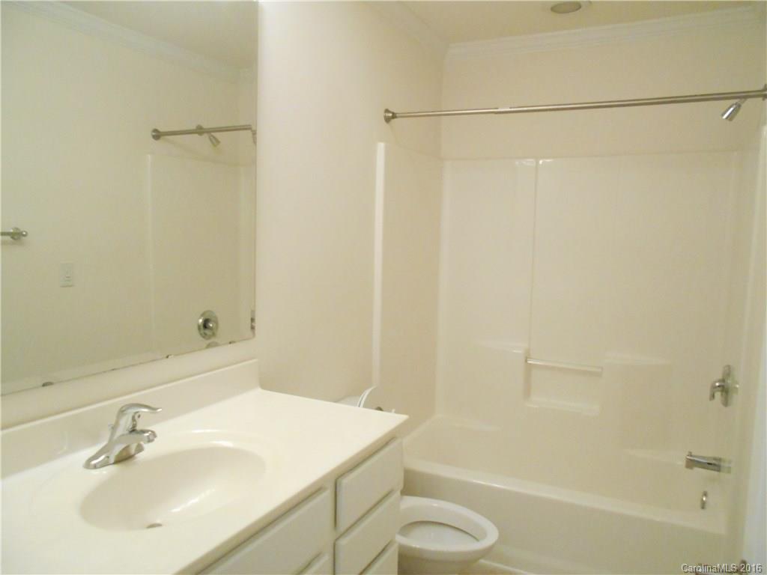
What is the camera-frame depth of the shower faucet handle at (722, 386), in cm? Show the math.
Opposite edges: (731, 366), (720, 402)
Actual span across the line of sight ≈ 16.4 cm
Apparent span = √((731 − 720)² + (402 − 366)²) = 38 px
Focal length ≈ 580 px
Depth = focal length × actual span / apparent span = 580 × 16.4 / 38 = 250.3 cm
